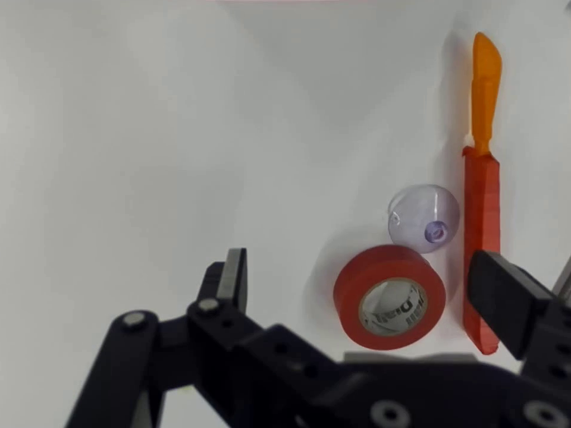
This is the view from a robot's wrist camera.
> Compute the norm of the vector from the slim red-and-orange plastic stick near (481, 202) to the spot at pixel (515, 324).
11.6 centimetres
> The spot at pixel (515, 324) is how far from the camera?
13.0 centimetres
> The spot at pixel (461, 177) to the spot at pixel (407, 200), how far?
3.4 centimetres
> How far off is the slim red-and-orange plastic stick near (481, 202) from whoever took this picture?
23.1 centimetres
